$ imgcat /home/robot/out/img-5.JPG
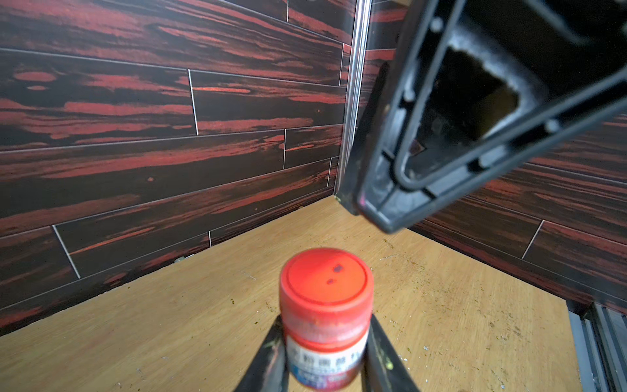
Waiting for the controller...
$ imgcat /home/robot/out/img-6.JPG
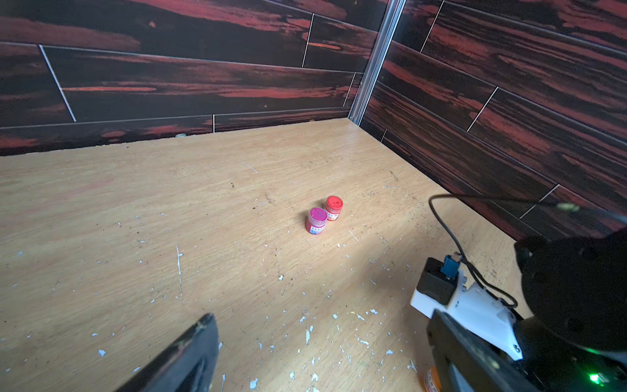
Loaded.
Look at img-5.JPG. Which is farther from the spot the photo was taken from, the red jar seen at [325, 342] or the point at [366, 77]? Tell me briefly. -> Looks like the point at [366, 77].
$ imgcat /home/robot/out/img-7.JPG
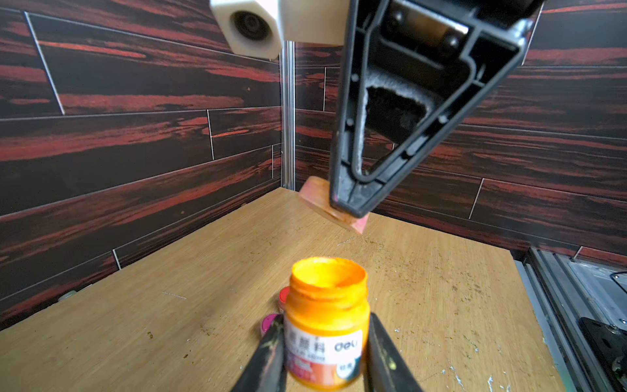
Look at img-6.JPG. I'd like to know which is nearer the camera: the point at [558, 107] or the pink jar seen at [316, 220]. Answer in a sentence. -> The pink jar seen at [316, 220] is closer.
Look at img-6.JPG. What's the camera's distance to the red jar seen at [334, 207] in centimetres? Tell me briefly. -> About 40.2 cm from the camera.
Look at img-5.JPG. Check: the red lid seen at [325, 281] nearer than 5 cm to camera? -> No.
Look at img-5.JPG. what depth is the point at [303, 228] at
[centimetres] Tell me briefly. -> 65.1 cm.
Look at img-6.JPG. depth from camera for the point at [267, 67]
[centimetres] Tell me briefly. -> Approximately 51.3 cm.
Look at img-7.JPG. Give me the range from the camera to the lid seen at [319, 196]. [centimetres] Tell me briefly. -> Approximately 9.3 cm.
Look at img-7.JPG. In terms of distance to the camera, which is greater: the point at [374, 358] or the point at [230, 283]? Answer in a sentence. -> The point at [230, 283] is more distant.
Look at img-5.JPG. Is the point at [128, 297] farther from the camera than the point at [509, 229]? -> No.
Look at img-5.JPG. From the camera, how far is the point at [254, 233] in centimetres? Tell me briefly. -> 61.2 cm, roughly.
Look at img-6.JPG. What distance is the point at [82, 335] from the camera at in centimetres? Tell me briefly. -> Depth: 21.7 cm.
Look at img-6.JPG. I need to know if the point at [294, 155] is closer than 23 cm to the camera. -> No.
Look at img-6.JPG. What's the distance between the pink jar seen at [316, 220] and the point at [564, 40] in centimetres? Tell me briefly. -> Somewhere around 59.2 cm.
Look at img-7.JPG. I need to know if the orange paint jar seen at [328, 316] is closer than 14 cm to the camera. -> Yes.
